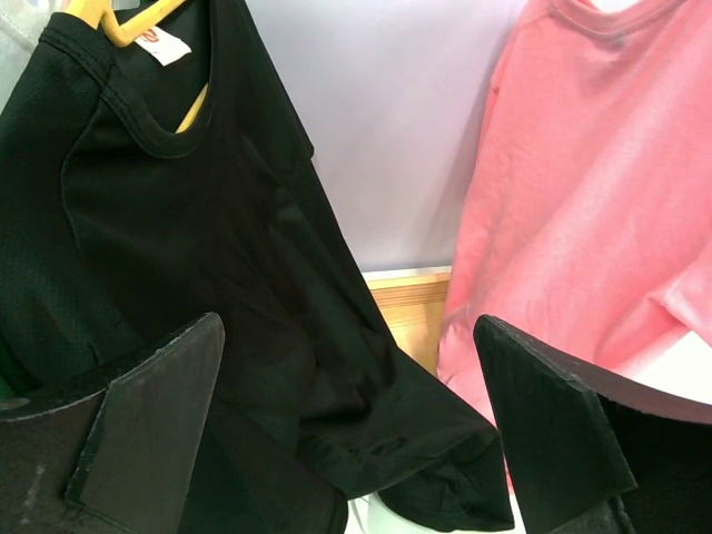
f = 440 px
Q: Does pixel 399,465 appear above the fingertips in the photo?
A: No.
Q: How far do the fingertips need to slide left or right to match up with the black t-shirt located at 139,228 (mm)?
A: Left by 94 millimeters.
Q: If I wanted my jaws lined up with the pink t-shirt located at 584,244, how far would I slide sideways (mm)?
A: Right by 197 millimeters.
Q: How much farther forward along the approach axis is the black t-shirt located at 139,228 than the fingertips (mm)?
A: About 55 millimeters.
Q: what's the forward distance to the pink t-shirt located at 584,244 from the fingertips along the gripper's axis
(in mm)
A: About 179 millimeters.
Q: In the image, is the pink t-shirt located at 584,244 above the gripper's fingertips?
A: Yes.
